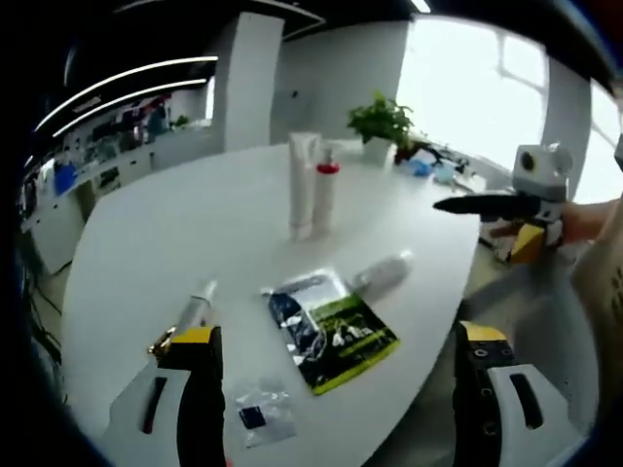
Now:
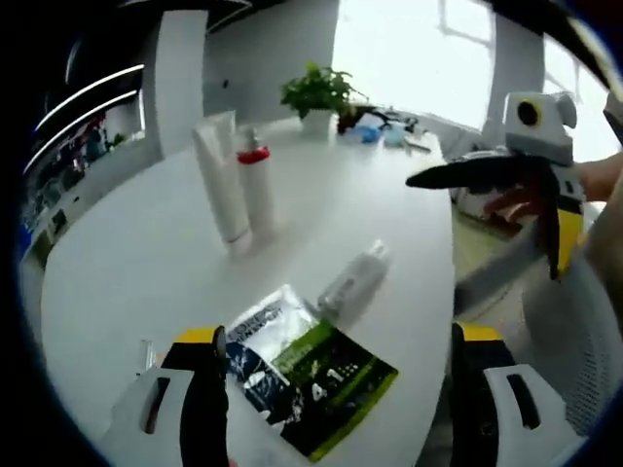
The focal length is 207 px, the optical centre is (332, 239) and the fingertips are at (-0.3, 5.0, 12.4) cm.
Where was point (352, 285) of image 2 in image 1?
[381, 273]
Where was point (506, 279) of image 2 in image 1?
[504, 297]
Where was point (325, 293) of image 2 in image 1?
[360, 274]
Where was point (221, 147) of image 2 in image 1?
[308, 157]
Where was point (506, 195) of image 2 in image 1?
[509, 225]
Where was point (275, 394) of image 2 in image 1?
[304, 335]
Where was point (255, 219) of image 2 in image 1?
[317, 215]
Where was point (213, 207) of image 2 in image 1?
[291, 198]
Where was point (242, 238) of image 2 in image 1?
[305, 227]
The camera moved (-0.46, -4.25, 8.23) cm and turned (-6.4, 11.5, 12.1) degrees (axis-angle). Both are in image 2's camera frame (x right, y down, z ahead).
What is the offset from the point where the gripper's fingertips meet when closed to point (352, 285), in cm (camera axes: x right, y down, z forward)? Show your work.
In image 1: (381, 273)
Lens distortion: small
With the camera's turn undone = (381, 273) rotated by (6.4, -11.5, -12.1) degrees = (342, 243)
Shift in y = 243 - 285 = -42 px
Pixels from centre = 243 - 239 = 4 px
Depth = (focal length * move down - pixels from centre * move ahead) / shift = (207 * (-4.25) - 4 * 8.23) / (-42) = (-879.75 - 32.92) / (-42) = -912.67 / (-42) = 21.7 cm
Right of the camera = (x - centre x) * depth / focal length = (352 - 332) * 21.7 / 207 = 2.1 cm
Down from the camera = (y - centre y) * depth / focal length = (285 - 239) * 21.7 / 207 = 4.8 cm
Offset = (right, down, depth) - fingertips = (2.1, 4.8, 21.7) - (-0.3, 5.0, 12.4) = (2.4, -0.2, 9.3) cm
Between the fingers? no
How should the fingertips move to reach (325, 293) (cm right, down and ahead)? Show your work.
In image 1: (360, 274)
Lens distortion: small
With the camera's turn undone = (360, 274) rotated by (6.4, -11.5, -12.1) degrees = (323, 248)
Shift in y = 248 - 293 = -45 px
Pixels from centre = 248 - 239 = 9 px
Depth = (focal length * move down - pixels from centre * move ahead) / shift = (207 * (-4.25) - 9 * 8.23) / (-45) = (-879.75 - 74.07) / (-45) = -953.82 / (-45) = 21.2 cm
Right of the camera ≈ -0.7 cm
Down from the camera ≈ 5.7 cm
Offset = (right, down, depth) - fingertips = (-0.7, 5.7, 21.2) - (-0.3, 5.0, 12.4) = (-0.4, 0.7, 8.8) cm
Between the fingers? no
